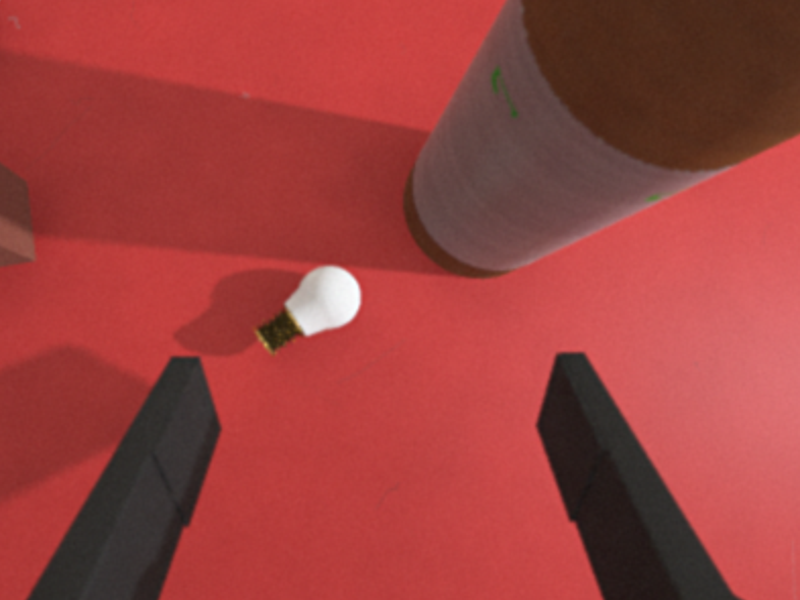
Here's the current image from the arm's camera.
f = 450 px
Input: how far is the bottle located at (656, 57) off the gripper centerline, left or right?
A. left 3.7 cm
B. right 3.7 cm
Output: B
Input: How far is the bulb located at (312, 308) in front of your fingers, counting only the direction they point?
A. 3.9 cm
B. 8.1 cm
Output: A
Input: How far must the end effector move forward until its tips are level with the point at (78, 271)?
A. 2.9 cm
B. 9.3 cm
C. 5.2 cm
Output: C
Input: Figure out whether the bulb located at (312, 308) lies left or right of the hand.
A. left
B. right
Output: A
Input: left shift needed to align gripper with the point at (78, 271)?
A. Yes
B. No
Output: A
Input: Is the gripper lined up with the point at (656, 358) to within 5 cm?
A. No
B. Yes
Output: A
